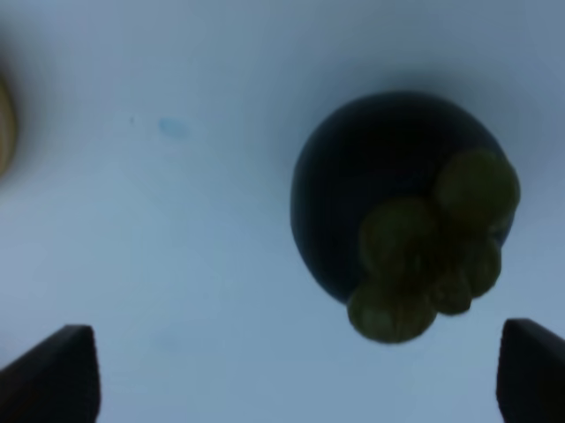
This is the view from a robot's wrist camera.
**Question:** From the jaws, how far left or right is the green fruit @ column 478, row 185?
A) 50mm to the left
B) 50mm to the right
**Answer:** B

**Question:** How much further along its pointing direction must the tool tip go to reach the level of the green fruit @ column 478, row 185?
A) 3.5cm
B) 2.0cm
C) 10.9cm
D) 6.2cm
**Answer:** A

